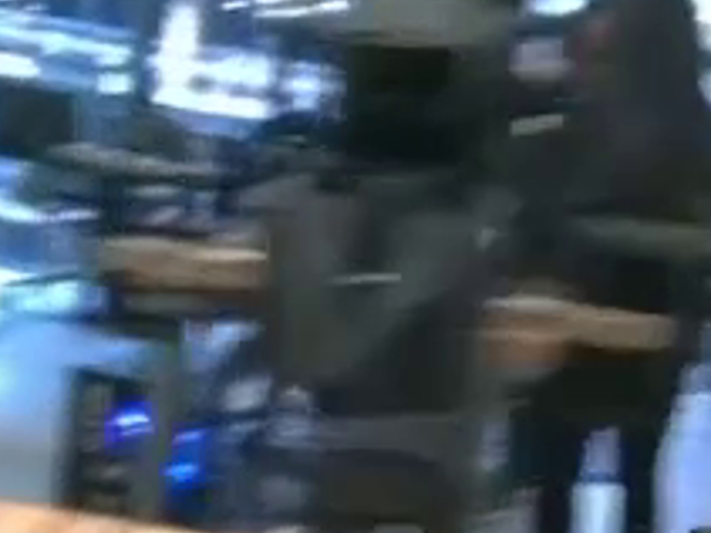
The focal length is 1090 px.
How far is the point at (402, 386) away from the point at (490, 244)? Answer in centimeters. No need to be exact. about 5 centimeters
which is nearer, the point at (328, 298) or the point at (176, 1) the point at (328, 298)
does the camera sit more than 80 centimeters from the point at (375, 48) no
